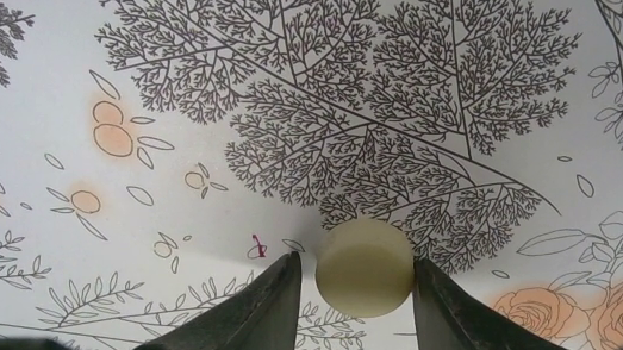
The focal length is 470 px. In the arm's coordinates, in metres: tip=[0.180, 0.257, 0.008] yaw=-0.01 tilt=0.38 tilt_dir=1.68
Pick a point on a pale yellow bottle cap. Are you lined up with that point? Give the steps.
Pale yellow bottle cap: pixel (365, 266)
Going straight down, the gripper lands at: (355, 265)
Offset right in the image ~ 0.004 m
Offset up in the image ~ 0.007 m
Image right, in the arm's axes = (cos(yaw), sin(yaw)) = (cos(-0.01), sin(-0.01)) = (1.000, -0.010)
Image up, in the arm's axes = (-sin(yaw), cos(yaw)) = (0.010, 1.000)
Move = offset right * image right + offset up * image up = 0.004 * (1.000, -0.010) + 0.007 * (0.010, 1.000) = (0.004, 0.007) m
Target = tip + move = (0.180, 0.257) + (0.004, 0.007) = (0.184, 0.264) m
Distance to move = sqrt(0.004**2 + 0.007**2) = 0.008 m
Lined up (within 0.02 m)? 0.008 < 0.02, so yes
